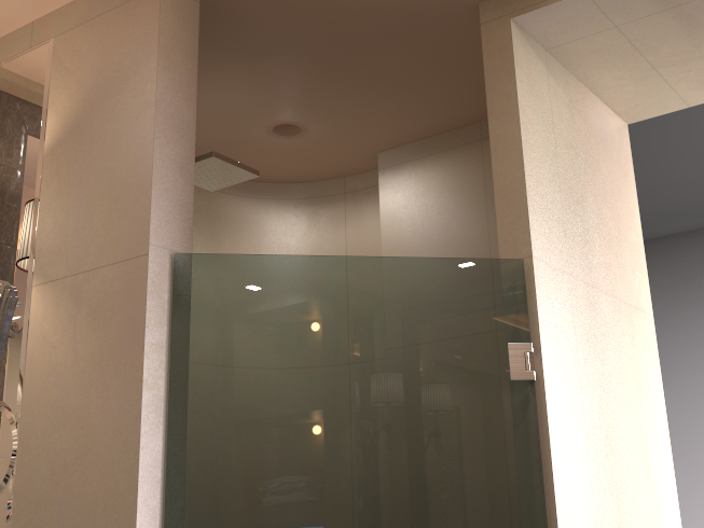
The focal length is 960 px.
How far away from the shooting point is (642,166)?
154 inches

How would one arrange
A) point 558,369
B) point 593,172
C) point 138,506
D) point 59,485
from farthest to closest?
point 593,172, point 558,369, point 59,485, point 138,506

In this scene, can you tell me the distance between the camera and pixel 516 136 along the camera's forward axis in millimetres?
2255

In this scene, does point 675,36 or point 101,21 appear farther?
point 675,36

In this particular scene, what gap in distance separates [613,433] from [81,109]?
4.92 ft

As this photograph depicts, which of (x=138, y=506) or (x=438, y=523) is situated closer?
(x=138, y=506)

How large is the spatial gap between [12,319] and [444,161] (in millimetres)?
1505

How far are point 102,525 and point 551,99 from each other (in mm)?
1478

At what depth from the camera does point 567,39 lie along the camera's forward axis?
96.1 inches

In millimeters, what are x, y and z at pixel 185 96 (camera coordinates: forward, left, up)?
(2169, 376, 380)

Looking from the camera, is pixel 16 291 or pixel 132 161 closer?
pixel 132 161

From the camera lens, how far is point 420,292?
583cm

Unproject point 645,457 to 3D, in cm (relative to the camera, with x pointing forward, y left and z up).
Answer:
(249, -77, -50)

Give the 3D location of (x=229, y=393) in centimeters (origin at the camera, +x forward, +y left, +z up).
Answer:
(544, 69, -73)

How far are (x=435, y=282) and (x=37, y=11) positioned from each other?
376 centimetres

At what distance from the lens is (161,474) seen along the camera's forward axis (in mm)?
1907

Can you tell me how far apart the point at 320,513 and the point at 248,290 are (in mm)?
1352

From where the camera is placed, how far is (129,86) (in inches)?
84.8

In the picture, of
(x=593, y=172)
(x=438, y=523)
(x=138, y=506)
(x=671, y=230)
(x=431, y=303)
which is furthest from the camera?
(x=431, y=303)

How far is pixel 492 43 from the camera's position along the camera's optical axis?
7.72 ft

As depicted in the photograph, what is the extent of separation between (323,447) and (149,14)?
370cm

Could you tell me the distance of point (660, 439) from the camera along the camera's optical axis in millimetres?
2618

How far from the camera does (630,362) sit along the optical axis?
8.35ft
